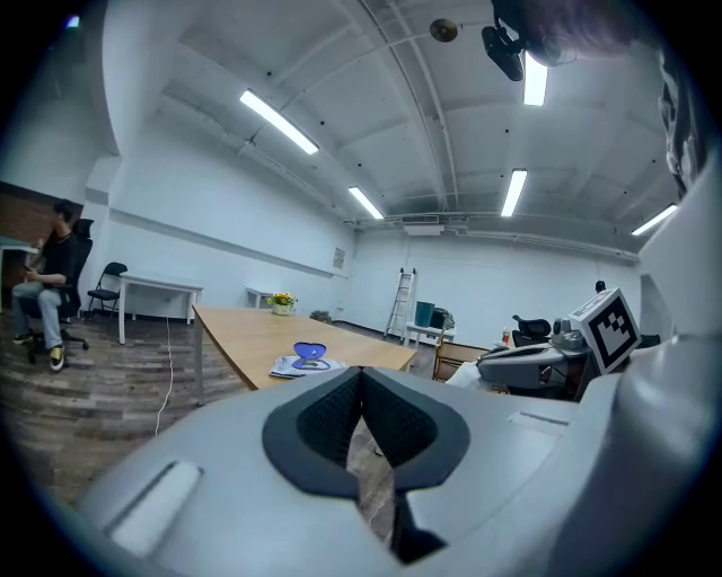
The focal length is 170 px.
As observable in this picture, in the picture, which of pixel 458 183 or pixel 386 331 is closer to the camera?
pixel 458 183

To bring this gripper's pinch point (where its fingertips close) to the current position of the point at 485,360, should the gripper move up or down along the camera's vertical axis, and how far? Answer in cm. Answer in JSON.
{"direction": "down", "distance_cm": 4.1}

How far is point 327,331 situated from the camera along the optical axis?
1011 mm

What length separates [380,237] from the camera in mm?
5003

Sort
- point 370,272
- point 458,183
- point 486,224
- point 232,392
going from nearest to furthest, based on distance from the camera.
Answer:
point 232,392 → point 458,183 → point 486,224 → point 370,272

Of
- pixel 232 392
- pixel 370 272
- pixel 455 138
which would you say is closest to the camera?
pixel 232 392

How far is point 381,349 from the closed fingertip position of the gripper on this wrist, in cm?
77.8

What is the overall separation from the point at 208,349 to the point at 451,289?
4629 mm

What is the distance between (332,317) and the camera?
492.8 centimetres

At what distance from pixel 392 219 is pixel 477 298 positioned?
2800 mm

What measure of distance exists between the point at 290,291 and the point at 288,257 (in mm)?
770

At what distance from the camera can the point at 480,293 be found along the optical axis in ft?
11.187

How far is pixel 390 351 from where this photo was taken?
2.719 ft

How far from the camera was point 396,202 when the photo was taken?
391.5 centimetres

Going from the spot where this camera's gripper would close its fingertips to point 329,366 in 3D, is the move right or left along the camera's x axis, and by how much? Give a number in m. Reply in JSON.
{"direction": "left", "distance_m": 0.095}

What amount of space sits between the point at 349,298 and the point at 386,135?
4141 mm

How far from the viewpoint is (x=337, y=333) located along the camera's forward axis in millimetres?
1036

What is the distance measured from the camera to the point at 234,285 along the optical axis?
2.629 meters

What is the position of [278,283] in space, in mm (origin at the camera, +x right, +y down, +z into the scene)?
(-1727, 2, 3397)

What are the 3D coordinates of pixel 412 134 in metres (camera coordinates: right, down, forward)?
(0.789, -2.236, 2.005)

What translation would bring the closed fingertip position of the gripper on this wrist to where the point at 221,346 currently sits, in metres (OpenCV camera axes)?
(-0.467, 0.158, 0.345)

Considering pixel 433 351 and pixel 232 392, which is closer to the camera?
pixel 232 392

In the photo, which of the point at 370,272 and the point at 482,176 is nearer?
the point at 482,176

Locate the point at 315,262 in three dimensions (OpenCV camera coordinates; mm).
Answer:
(-1100, -530, 4116)

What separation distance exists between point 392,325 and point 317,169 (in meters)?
3.980

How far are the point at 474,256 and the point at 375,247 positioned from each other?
8.961ft

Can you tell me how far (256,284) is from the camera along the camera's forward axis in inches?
117.85
